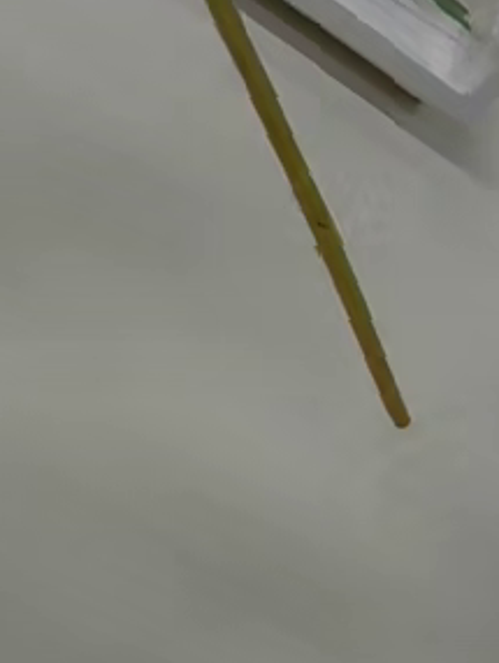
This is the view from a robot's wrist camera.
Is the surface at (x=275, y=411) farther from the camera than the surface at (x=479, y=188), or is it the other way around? The surface at (x=479, y=188).
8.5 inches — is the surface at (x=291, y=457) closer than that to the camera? No.
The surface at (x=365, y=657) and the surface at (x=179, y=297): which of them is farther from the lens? The surface at (x=179, y=297).
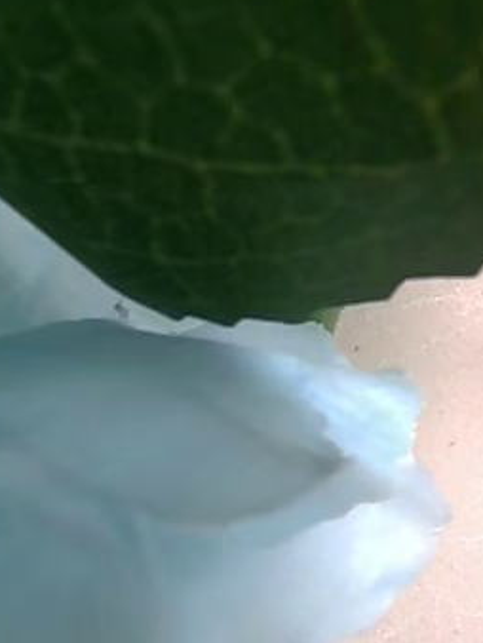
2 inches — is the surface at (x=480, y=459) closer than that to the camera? No.
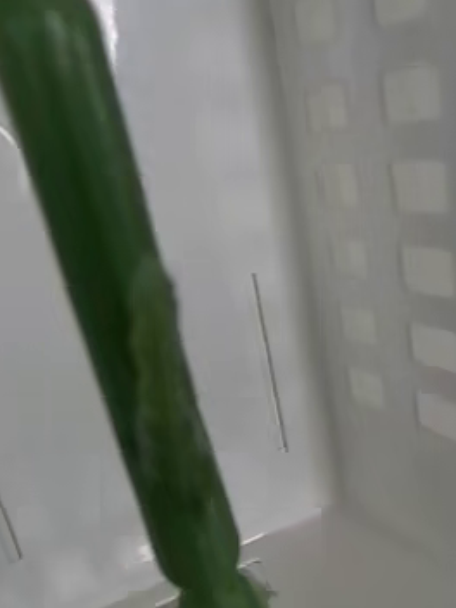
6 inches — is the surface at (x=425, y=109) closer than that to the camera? No.
